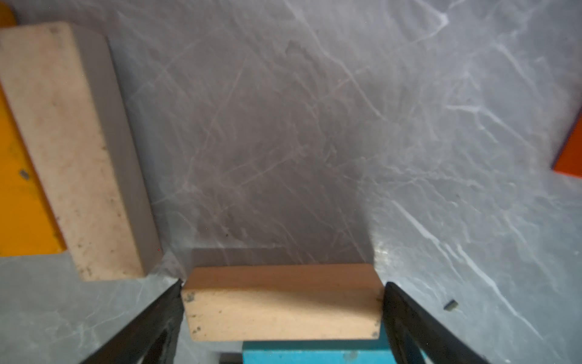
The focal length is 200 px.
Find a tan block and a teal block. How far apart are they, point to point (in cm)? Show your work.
Tan block: at (269, 302), depth ≈ 8.9 cm
Teal block: at (322, 352), depth ≈ 9.8 cm
Offset in the image plane ≈ 3.7 cm
Depth offset = 9.8 - 8.9 = 0.9 cm
Total distance = sqrt(offset in the image plane^2 + depth offset^2) = sqrt(3.7^2 + 0.9^2) = 3.8 cm
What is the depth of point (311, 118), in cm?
8.2
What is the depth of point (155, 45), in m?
0.075
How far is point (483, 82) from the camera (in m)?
0.078
